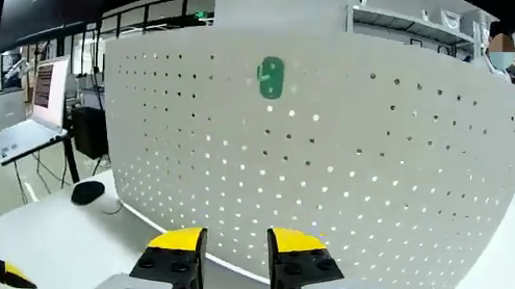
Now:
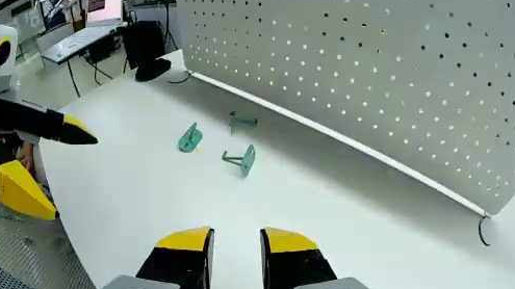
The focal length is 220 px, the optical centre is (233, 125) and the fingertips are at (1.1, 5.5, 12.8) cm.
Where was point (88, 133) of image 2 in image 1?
[28, 280]
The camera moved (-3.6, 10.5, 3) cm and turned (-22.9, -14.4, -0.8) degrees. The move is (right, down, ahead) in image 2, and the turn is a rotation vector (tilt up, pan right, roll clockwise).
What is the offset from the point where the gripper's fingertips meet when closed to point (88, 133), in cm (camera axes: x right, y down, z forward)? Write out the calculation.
In image 1: (28, 280)
Lens distortion: too large to triangulate
Depth: about 20.2 cm
Right of the camera: about -15.7 cm
Down from the camera: about 0.9 cm
From the fingertips = (right, down, depth) - fingertips = (-15.7, 0.9, 20.2) - (1.1, 5.5, 12.8) = (-16.8, -4.6, 7.4) cm
Between the fingers? no
